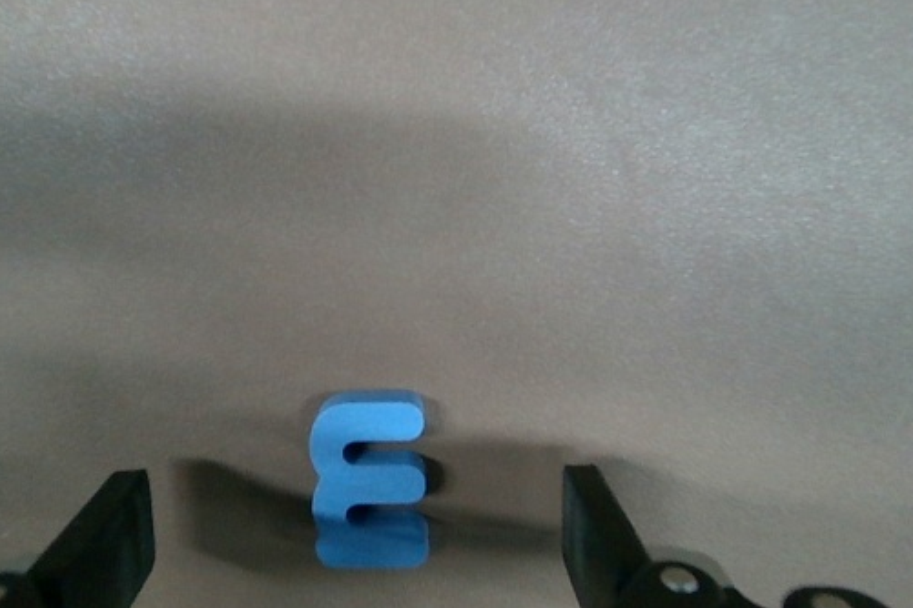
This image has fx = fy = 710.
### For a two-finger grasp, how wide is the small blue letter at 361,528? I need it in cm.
Width-wise, the small blue letter at 361,528 comes in at 2cm.

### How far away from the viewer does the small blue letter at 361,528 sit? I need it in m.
The depth of the small blue letter at 361,528 is 0.15m.

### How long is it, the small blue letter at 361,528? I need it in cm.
Lengthwise, the small blue letter at 361,528 comes in at around 4cm.

